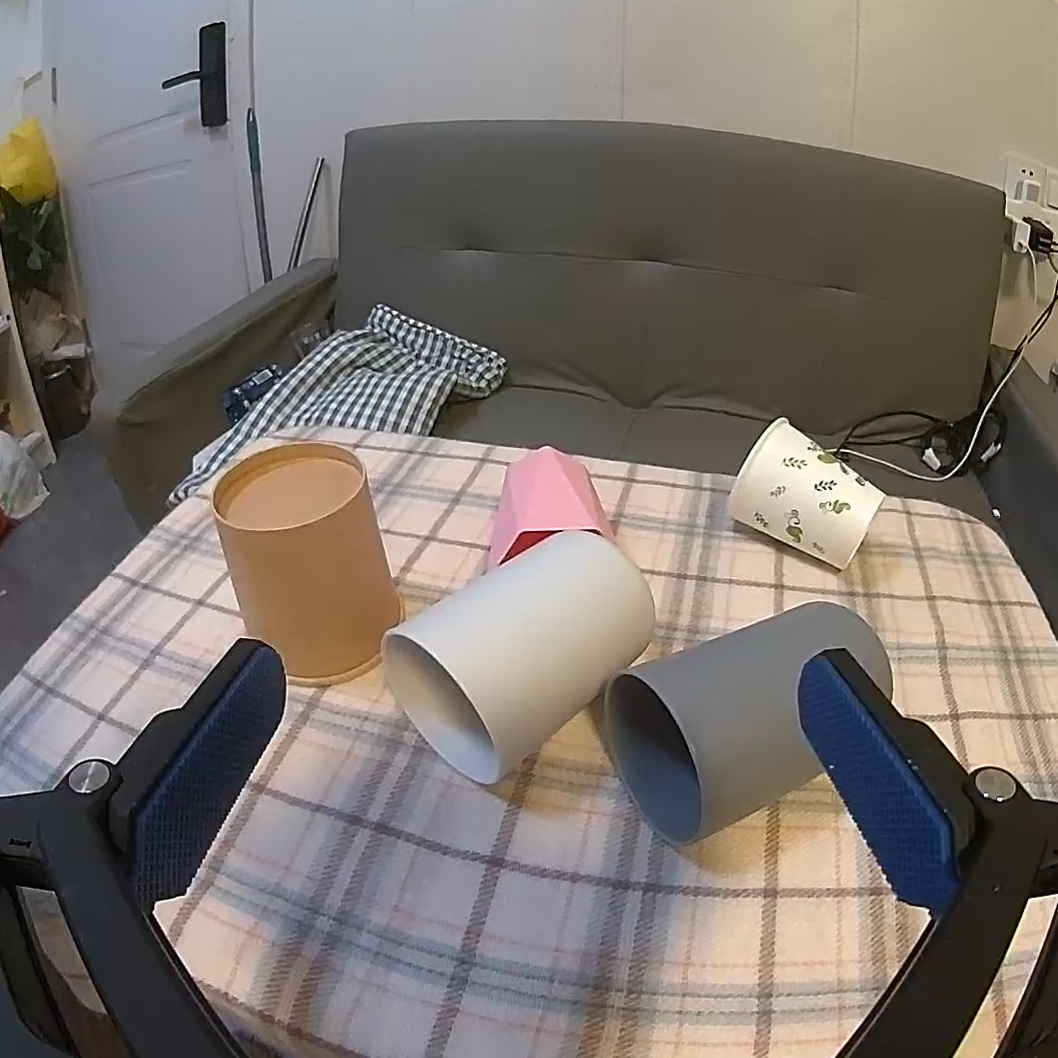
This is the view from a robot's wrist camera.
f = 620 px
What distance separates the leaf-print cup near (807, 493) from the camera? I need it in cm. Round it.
~33 centimetres
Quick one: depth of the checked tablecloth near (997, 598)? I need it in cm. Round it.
~31 centimetres
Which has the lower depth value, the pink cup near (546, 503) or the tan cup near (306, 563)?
The tan cup
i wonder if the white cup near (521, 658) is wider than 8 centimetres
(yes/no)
No
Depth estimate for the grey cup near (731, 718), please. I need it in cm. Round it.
~18 centimetres
